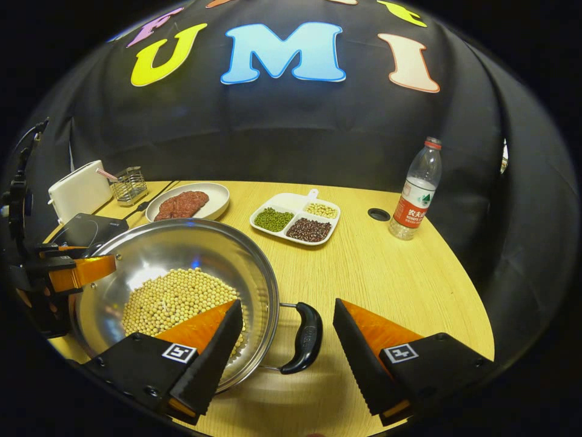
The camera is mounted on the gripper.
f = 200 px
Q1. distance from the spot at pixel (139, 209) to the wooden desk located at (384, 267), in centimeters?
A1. 56.0

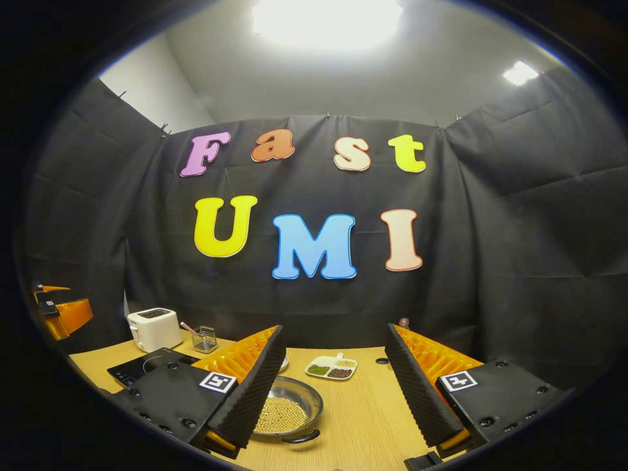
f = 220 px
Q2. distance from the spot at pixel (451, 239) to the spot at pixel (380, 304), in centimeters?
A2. 46.2

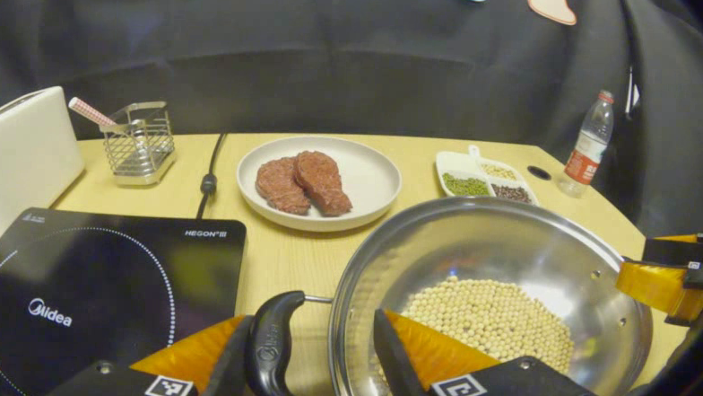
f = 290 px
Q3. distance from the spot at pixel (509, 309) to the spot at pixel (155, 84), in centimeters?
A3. 67.8

